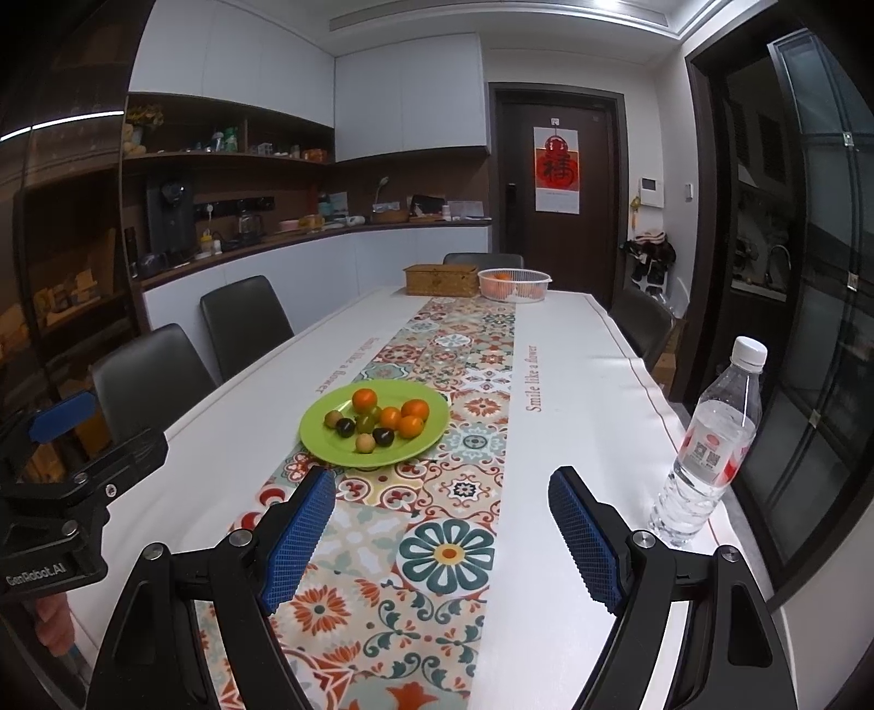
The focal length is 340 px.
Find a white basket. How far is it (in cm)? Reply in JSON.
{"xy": [515, 284], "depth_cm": 103.6}
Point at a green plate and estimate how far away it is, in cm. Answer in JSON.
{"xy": [323, 421], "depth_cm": 47.6}
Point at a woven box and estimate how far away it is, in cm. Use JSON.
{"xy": [441, 280], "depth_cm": 114.4}
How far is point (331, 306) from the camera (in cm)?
184.9
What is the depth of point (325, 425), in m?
0.470
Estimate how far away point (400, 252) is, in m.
2.054
